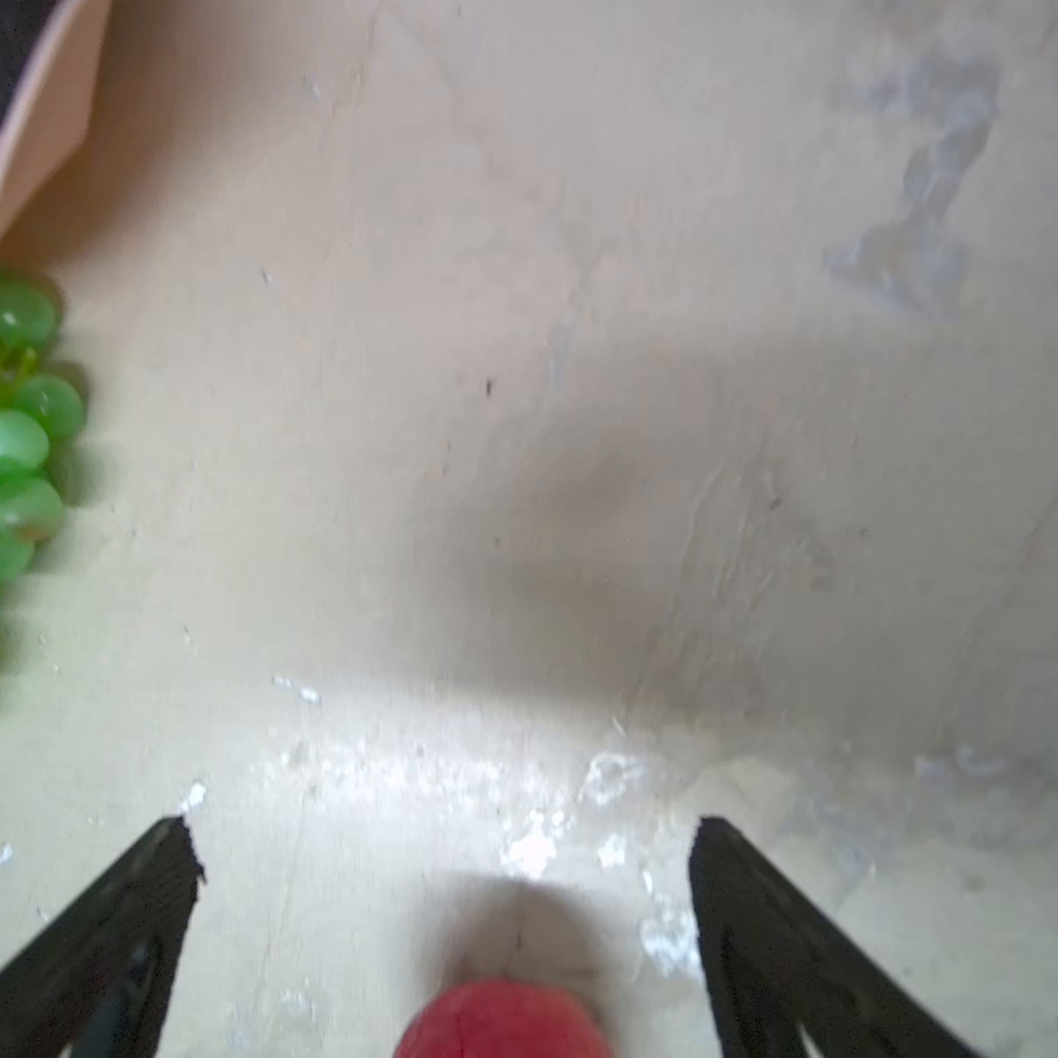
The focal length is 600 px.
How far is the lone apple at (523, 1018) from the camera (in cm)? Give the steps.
Actual size ~ 4.3 cm
Edges: (415, 1018), (592, 1018)
Size in the image = 592 - 415 = 177 px
Depth = focal length * actual size / size in the image = 600 * 4.3 / 177 = 14.6 cm
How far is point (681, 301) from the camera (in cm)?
15.5
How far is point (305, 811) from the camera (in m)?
0.181
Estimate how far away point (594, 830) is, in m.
0.161
